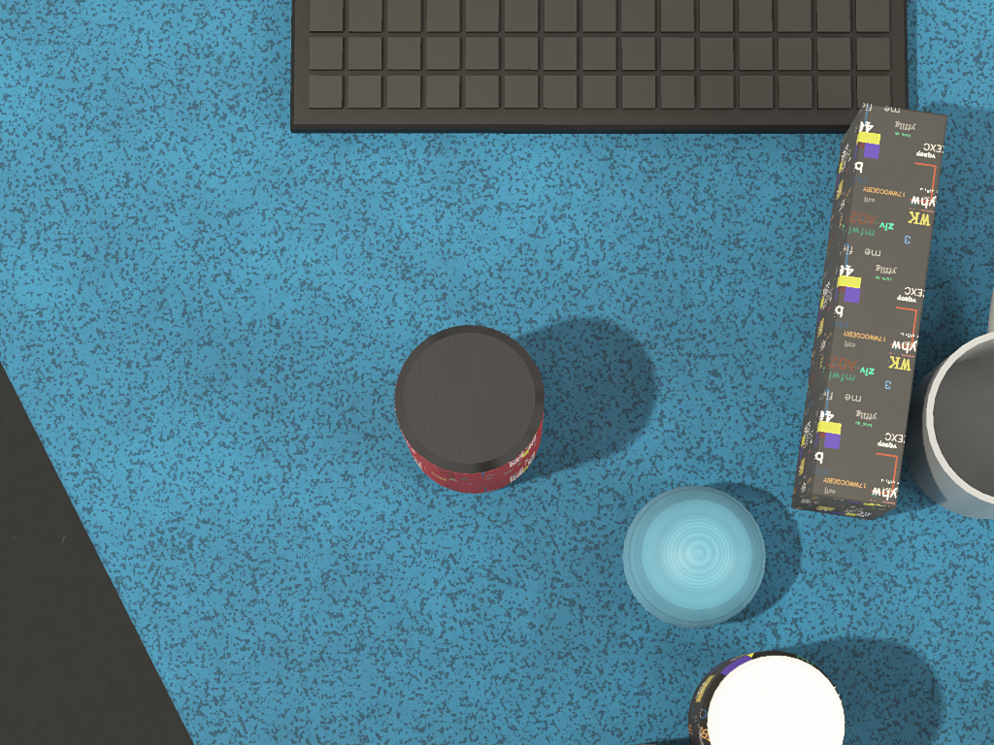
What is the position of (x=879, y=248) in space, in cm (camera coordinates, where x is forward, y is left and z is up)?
(120.5, -17.4, 5.6)

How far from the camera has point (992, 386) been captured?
1.279 meters

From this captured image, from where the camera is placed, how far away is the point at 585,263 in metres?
1.292

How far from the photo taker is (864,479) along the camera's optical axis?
1.192 metres

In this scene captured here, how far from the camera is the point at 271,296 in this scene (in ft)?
4.238

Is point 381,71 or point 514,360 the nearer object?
point 514,360

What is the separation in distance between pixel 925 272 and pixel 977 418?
0.107 metres

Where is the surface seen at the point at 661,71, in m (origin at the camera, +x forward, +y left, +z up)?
(1.290, -0.080, 0.147)

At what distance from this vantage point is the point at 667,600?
1217mm

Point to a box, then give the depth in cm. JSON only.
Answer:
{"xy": [870, 312], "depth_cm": 120.1}

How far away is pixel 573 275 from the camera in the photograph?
1.292 m

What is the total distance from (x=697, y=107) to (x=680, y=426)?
15.5 centimetres

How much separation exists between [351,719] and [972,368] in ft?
1.126

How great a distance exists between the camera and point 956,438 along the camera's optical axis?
4.187 feet

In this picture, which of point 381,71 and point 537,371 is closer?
point 537,371

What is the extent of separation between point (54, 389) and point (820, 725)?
1.336 feet

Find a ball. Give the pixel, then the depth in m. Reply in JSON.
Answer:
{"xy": [694, 557], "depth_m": 1.208}

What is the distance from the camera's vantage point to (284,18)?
130.9 centimetres
